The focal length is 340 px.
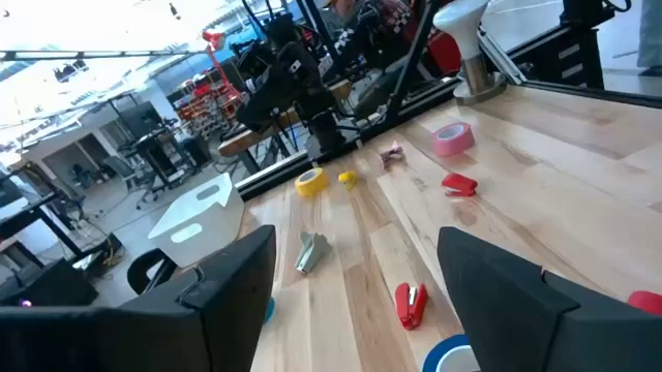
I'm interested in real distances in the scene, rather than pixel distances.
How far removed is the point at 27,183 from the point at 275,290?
15.211 ft

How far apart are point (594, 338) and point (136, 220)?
17.699ft

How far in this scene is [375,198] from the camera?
19.87 inches

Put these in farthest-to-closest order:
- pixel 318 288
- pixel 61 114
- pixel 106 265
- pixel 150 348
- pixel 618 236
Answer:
1. pixel 61 114
2. pixel 106 265
3. pixel 318 288
4. pixel 618 236
5. pixel 150 348

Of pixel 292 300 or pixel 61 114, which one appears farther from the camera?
pixel 61 114

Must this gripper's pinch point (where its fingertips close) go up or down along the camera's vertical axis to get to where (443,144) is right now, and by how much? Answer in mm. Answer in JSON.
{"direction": "up", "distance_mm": 87}

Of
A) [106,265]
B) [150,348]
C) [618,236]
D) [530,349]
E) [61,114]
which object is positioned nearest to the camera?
[150,348]

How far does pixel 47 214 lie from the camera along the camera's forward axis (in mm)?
3614

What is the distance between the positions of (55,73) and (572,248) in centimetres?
556.5

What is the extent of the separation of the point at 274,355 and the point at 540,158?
0.374m

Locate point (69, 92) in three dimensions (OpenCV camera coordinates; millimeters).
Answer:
(-3383, -1236, 4251)

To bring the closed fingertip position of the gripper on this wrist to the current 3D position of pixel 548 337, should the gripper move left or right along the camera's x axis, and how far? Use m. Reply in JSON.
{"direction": "right", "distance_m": 0.031}

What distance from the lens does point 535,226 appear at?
0.313 metres

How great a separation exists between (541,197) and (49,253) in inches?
187.07

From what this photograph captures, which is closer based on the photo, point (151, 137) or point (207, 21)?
point (207, 21)

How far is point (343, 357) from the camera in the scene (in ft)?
0.950

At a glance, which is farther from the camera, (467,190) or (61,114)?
(61,114)

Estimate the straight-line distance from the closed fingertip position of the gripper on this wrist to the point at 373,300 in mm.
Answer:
242

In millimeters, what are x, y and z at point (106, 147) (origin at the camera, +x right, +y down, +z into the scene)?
(-3100, -565, 4526)

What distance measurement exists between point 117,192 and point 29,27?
2160mm

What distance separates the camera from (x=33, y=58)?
3957 mm

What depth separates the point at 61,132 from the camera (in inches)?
168.60

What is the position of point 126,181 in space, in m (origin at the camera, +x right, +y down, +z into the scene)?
(-2.929, -0.103, 4.713)

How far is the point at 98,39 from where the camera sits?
4.163 meters

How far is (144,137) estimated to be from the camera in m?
4.612

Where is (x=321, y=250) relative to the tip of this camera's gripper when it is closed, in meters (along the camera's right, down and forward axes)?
(-0.026, 0.061, 0.324)

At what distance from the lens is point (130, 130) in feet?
14.974
